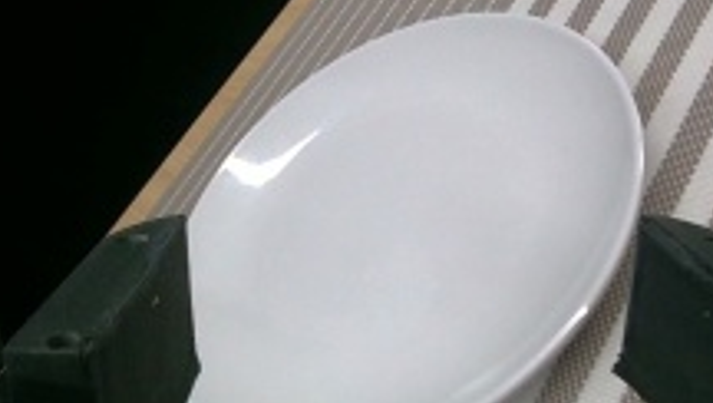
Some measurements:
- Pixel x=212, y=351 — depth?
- 28.2 cm or so.
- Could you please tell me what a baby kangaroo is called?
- A joey
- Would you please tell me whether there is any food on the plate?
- No, the plate is empty.
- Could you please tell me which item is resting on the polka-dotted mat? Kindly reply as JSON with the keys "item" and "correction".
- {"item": "plate", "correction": "The mat is striped, not polka-dotted."}
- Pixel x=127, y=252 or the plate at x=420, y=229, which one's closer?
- Pixel x=127, y=252 is closer.
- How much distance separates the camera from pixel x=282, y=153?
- Estimated at 34.3 cm.
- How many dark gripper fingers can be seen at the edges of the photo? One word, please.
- Two
